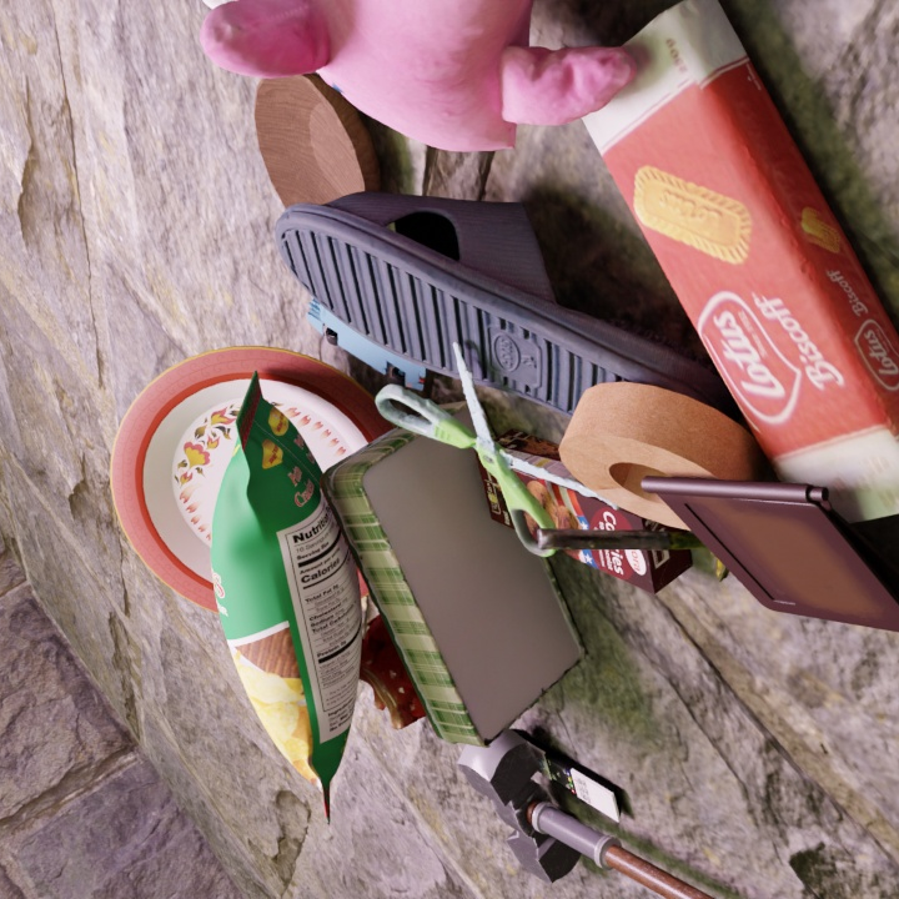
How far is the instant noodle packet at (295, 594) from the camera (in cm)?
75.5
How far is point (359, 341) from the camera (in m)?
0.753
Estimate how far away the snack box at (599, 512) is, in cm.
67.4
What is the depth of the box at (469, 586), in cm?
74.2
